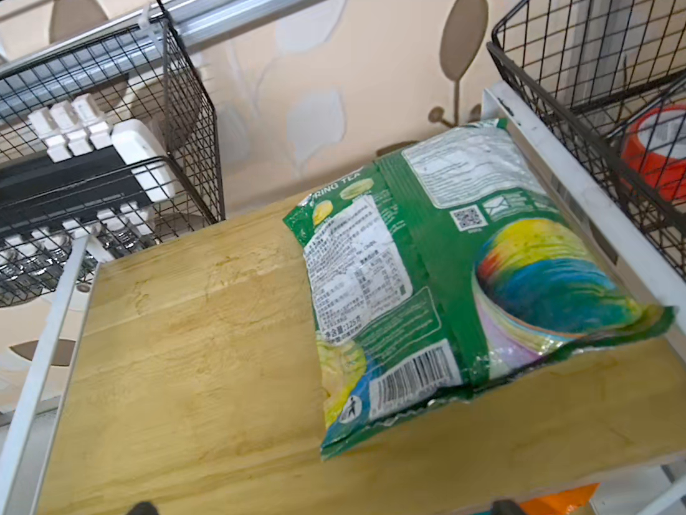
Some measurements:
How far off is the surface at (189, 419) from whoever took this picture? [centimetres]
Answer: The surface at (189, 419) sits about 19.9 centimetres away.
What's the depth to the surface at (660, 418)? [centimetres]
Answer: The depth is 15.3 centimetres.
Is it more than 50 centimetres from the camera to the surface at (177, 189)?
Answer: no
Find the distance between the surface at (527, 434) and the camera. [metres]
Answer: The surface at (527, 434) sits about 0.159 metres away.
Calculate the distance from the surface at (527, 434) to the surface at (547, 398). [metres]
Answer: That's roughly 0.016 metres.
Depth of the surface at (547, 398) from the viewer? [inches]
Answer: I'd say 6.5 inches.
